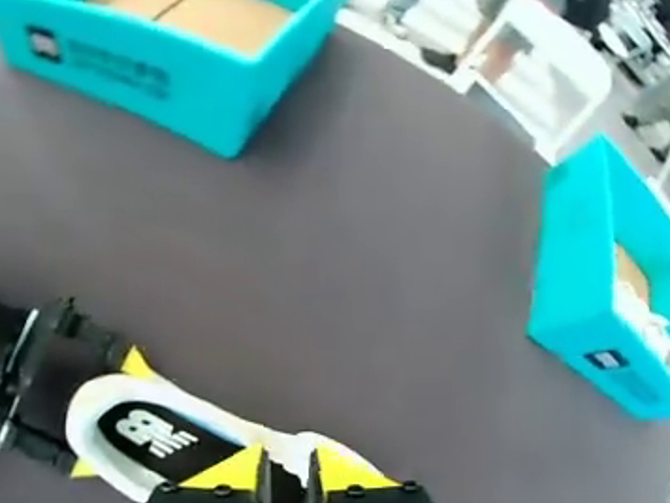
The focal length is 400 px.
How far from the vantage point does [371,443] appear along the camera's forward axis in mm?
350

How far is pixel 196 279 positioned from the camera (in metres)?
0.349

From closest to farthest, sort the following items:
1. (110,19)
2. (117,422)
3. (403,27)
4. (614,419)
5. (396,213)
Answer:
(117,422) → (110,19) → (396,213) → (614,419) → (403,27)

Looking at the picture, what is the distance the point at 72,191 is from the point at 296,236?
0.238 m

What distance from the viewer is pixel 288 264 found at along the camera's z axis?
15.16 inches

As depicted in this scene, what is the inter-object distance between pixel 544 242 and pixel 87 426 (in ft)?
1.895

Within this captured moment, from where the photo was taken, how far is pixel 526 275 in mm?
497

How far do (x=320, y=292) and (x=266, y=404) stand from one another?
11.9cm

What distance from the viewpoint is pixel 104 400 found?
0.202 m

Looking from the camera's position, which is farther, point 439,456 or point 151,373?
point 439,456

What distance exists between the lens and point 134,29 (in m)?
0.273

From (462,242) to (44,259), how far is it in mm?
463

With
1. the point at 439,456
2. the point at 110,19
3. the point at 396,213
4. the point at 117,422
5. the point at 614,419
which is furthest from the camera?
the point at 614,419

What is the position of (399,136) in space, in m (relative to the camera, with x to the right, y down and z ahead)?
(0.086, -0.151, 0.501)

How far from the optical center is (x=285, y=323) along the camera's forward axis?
0.364 m

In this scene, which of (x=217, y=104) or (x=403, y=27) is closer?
(x=217, y=104)

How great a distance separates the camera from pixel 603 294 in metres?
0.363

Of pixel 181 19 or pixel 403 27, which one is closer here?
pixel 181 19

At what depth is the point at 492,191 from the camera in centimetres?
52.9

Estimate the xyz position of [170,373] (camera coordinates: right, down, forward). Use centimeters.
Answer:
(-14.2, 10.5, 31.1)

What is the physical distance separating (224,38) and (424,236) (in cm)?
36.2

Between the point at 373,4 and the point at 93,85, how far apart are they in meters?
1.991

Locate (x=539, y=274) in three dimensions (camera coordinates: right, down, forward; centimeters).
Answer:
(28.4, 2.3, 49.8)
